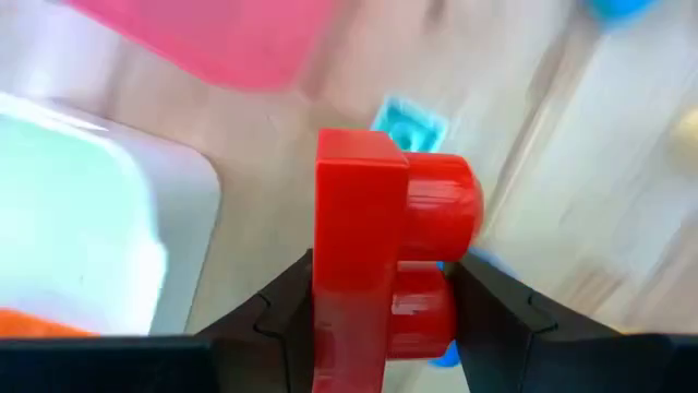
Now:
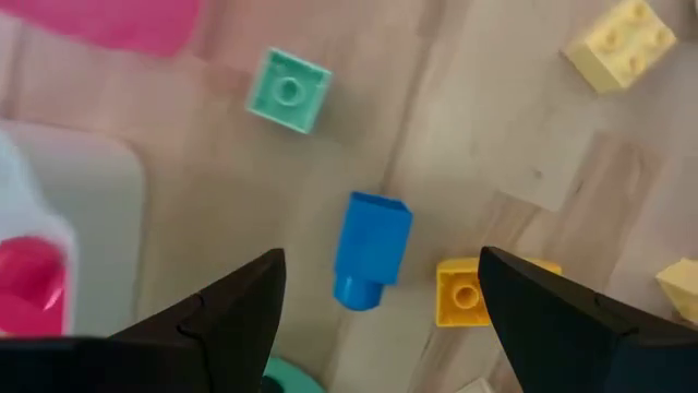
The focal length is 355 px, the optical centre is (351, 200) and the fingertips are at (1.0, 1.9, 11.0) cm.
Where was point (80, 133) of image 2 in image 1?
[173, 145]
